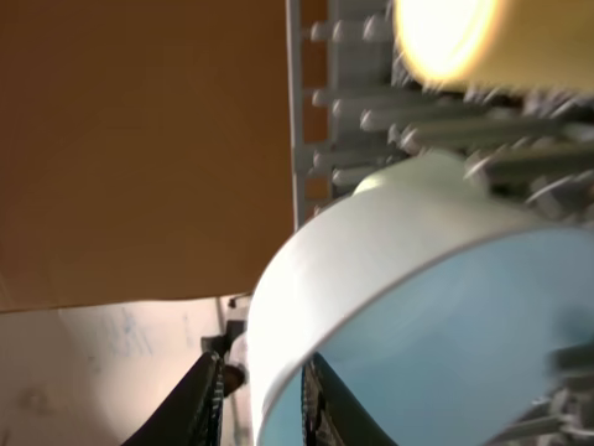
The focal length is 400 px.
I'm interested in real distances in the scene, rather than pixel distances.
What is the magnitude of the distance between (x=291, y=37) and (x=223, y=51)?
0.581 ft

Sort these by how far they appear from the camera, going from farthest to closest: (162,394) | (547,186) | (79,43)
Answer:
(162,394)
(79,43)
(547,186)

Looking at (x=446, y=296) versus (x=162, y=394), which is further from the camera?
(x=162, y=394)

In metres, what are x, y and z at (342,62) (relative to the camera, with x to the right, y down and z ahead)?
(0.041, -0.150, 0.381)

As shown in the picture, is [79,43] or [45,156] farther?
[45,156]

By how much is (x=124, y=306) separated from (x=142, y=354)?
0.38 m

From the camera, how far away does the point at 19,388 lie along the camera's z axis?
2460 mm

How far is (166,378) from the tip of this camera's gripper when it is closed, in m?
2.84

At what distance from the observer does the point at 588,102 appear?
19.6cm

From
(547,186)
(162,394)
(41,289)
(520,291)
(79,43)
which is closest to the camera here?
(520,291)

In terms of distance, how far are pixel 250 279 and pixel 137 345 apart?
2.17 meters

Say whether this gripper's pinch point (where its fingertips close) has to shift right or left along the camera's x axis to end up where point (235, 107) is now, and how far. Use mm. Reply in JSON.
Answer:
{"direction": "left", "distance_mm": 75}

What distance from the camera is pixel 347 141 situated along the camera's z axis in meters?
0.42

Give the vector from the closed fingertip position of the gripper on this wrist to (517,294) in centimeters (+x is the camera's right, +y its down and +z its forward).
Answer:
(8.1, -1.1, 4.4)

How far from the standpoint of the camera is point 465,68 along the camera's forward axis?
0.12 m

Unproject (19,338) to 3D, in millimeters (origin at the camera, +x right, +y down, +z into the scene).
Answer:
(-1730, 722, 2339)

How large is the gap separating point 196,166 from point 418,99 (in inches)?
13.94

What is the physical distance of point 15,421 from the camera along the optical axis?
100.21 inches

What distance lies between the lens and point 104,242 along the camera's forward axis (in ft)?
2.00

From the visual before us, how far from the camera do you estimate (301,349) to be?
89 mm

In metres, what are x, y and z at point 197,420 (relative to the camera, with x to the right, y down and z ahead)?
(-0.016, 0.032, 0.064)

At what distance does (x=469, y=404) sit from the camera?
0.467 ft

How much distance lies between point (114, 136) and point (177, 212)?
141 millimetres

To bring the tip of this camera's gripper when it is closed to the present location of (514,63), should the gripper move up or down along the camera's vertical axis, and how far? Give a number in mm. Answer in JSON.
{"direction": "up", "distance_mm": 79}

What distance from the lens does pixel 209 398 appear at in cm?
7.6

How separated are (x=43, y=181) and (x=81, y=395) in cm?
257.2
